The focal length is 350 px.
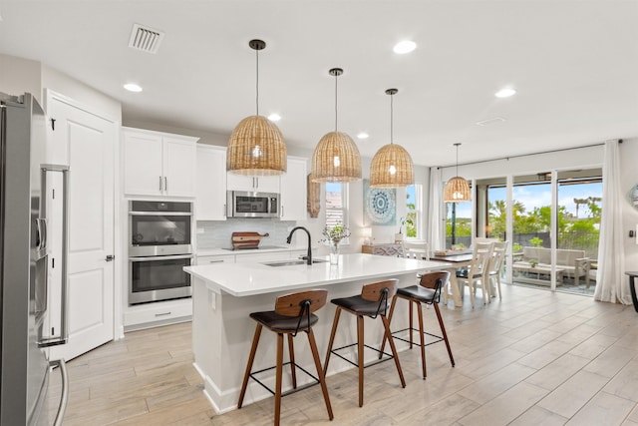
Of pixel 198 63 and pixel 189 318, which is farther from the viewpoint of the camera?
pixel 189 318

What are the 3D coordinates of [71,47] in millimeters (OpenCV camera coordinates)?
(-1883, -1258, 2650)

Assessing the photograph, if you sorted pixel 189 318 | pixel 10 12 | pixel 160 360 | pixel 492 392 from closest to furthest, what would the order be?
pixel 10 12 → pixel 492 392 → pixel 160 360 → pixel 189 318

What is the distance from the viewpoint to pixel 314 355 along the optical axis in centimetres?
232

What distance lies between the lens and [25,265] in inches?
44.1

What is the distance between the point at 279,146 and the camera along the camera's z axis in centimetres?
244

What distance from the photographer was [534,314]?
15.9ft

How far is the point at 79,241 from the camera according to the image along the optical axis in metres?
3.35

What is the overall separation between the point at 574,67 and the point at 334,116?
96.1 inches

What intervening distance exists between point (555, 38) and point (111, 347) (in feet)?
15.6

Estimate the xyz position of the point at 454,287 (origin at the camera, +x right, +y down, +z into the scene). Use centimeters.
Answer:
(202, 112, 521)

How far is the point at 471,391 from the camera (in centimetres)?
268

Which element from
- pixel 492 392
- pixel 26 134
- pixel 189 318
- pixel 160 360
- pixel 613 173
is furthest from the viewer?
pixel 613 173

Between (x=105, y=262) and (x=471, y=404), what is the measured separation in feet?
11.9

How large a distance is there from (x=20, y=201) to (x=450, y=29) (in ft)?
8.36

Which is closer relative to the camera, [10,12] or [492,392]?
[10,12]

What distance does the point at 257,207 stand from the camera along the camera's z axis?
5324mm

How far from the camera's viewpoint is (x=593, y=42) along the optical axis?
2529 mm

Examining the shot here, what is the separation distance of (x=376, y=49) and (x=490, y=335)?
3312 mm

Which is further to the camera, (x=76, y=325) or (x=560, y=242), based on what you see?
(x=560, y=242)

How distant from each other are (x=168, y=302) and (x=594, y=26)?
4770 millimetres

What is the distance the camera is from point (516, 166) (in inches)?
275

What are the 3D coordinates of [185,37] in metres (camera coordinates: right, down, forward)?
(-0.95, -1.26, 2.50)
